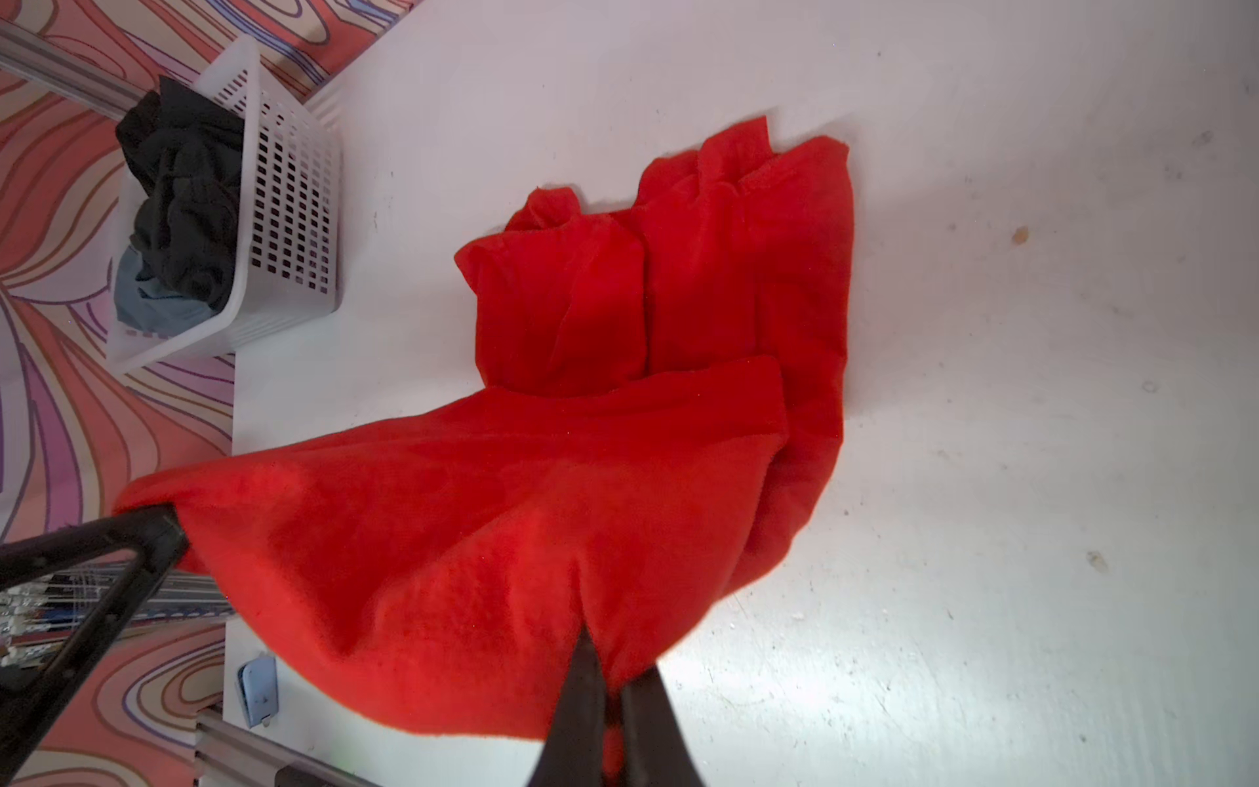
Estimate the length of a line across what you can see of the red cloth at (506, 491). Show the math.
Actual size ≈ 29.0 cm
Endpoints: (280, 656), (851, 241)
Size in the image = √((851 - 280)² + (656 - 241)²) = 706 px
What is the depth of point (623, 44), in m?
0.331
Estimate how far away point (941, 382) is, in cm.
21.7
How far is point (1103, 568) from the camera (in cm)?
18.4
